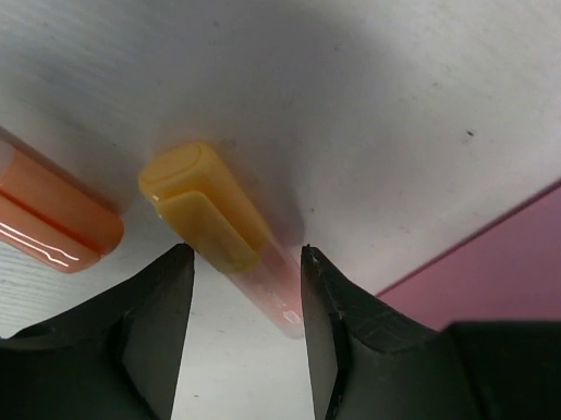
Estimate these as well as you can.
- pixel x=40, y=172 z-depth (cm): 11.0
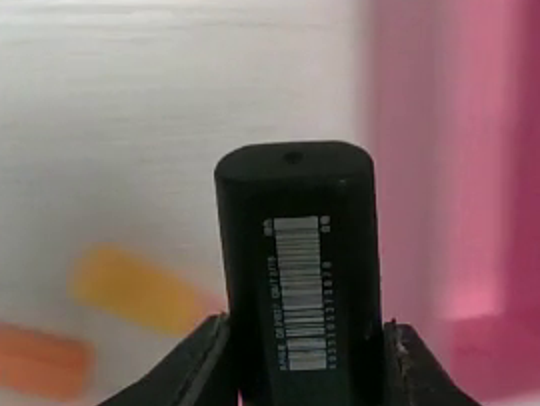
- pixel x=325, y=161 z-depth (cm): 12.7
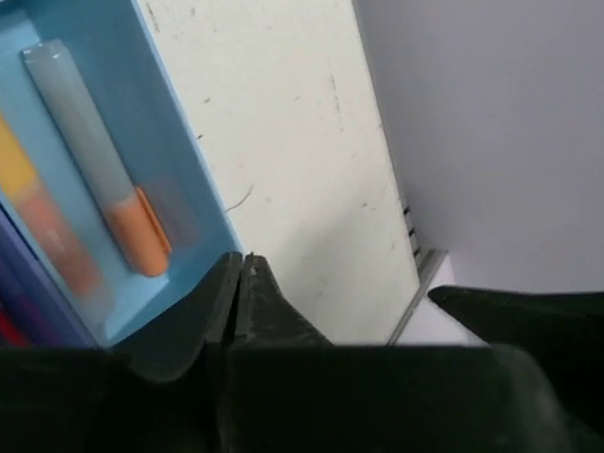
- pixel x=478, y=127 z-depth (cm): 48.8
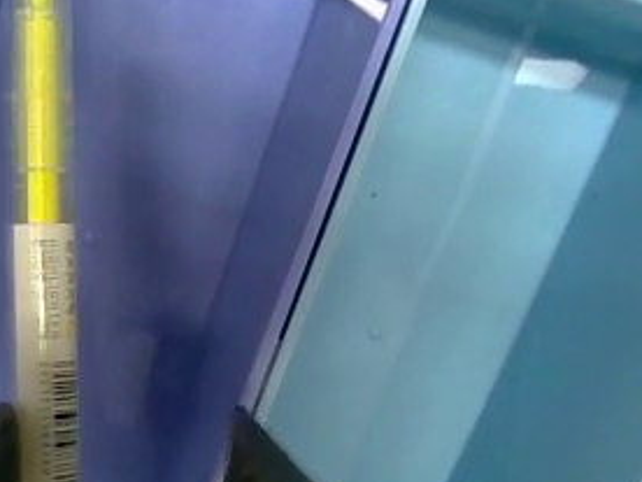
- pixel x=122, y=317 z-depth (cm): 22.0
